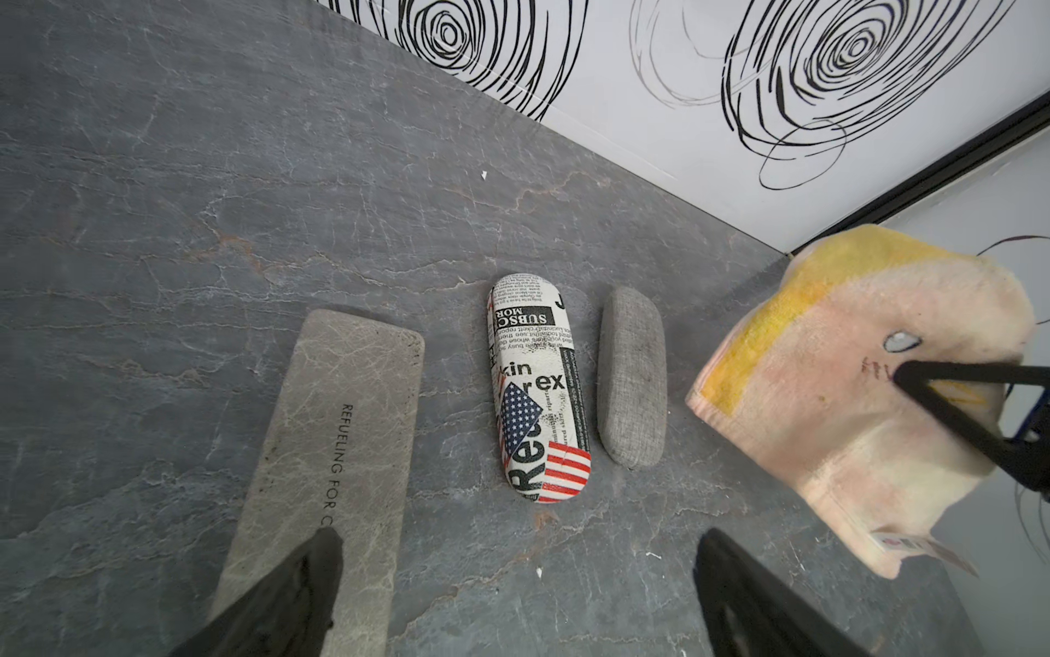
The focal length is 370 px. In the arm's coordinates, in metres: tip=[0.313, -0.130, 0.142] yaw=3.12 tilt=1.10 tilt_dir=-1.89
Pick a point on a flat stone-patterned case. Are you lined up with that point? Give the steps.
Flat stone-patterned case: pixel (340, 443)
Where the gripper would land if lowered vertically: (393, 557)
Offset right in the image ≈ -0.042 m
Offset up in the image ≈ 0.044 m
Image right, in the arm's axes = (cos(yaw), sin(yaw)) = (cos(3.12), sin(3.12)) = (-1.000, 0.022)
Image up, in the arm's axes = (-sin(yaw), cos(yaw)) = (-0.022, -1.000)
Move = offset right × image right + offset up × image up = -0.042 × (-1.000, 0.022) + 0.044 × (-0.022, -1.000) = (0.041, -0.045) m
Goal = tip + move = (0.313, -0.130) + (0.041, -0.045) = (0.354, -0.175) m
Distance to move = √(0.041² + (-0.045)²) = 0.061 m
Lined up (within 0.02 m)? 0.061 ≥ 0.02, so no
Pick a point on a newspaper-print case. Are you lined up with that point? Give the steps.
Newspaper-print case: pixel (540, 392)
Where the gripper would land if lowered vertically: (393, 557)
Offset right in the image ≈ 0.073 m
Offset up in the image ≈ 0.092 m
Image right, in the arm's axes = (cos(yaw), sin(yaw)) = (cos(3.12), sin(3.12)) = (-1.000, 0.022)
Image up, in the arm's axes = (-sin(yaw), cos(yaw)) = (-0.022, -1.000)
Move = offset right × image right + offset up × image up = 0.073 × (-1.000, 0.022) + 0.092 × (-0.022, -1.000) = (-0.075, -0.090) m
Goal = tip + move = (0.313, -0.130) + (-0.075, -0.090) = (0.238, -0.220) m
Distance to move = √((-0.075)² + (-0.090)²) = 0.117 m
Lined up (within 0.02 m)? 0.117 ≥ 0.02, so no
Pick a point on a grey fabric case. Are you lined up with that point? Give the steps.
Grey fabric case: pixel (631, 375)
Where the gripper would land if lowered vertically: (393, 557)
Offset right in the image ≈ 0.160 m
Offset up in the image ≈ 0.121 m
Image right, in the arm's axes = (cos(yaw), sin(yaw)) = (cos(3.12), sin(3.12)) = (-1.000, 0.022)
Image up, in the arm's axes = (-sin(yaw), cos(yaw)) = (-0.022, -1.000)
Move = offset right × image right + offset up × image up = 0.160 × (-1.000, 0.022) + 0.121 × (-0.022, -1.000) = (-0.163, -0.117) m
Goal = tip + move = (0.313, -0.130) + (-0.163, -0.117) = (0.150, -0.247) m
Distance to move = √((-0.163)² + (-0.117)²) = 0.201 m
Lined up (within 0.02 m)? 0.201 ≥ 0.02, so no
